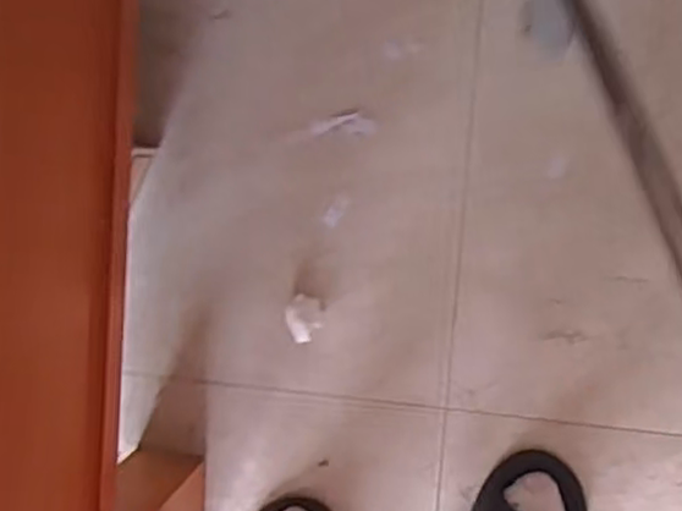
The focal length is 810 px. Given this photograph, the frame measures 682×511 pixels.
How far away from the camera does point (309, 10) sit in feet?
2.848

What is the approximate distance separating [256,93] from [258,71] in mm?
24

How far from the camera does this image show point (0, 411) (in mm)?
498

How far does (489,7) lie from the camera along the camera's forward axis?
854mm

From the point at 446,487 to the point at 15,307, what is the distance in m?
0.567

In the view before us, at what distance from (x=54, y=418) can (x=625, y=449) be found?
594mm

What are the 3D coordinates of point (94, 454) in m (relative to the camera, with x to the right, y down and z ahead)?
(-0.201, 0.162, 0.673)

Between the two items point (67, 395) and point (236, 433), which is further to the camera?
point (236, 433)

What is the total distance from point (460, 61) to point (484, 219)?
0.172 meters

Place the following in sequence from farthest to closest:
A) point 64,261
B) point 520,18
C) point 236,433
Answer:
point 236,433, point 520,18, point 64,261

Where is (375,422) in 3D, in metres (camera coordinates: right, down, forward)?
(0.040, 0.189, 0.915)

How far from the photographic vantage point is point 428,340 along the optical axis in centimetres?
89.4

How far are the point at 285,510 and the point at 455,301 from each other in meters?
0.307

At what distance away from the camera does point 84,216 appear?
59.9 cm

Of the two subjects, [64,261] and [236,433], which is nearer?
[64,261]

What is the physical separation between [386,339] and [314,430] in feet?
0.450

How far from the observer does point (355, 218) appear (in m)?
0.896

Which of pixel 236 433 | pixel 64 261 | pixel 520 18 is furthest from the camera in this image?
pixel 236 433

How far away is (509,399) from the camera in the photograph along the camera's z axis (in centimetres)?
88.4

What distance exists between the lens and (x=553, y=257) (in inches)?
34.10

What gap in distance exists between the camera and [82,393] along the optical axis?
638mm

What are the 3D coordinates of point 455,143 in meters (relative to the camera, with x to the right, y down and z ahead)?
(0.125, -0.122, 0.874)

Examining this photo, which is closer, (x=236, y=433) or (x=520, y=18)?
(x=520, y=18)
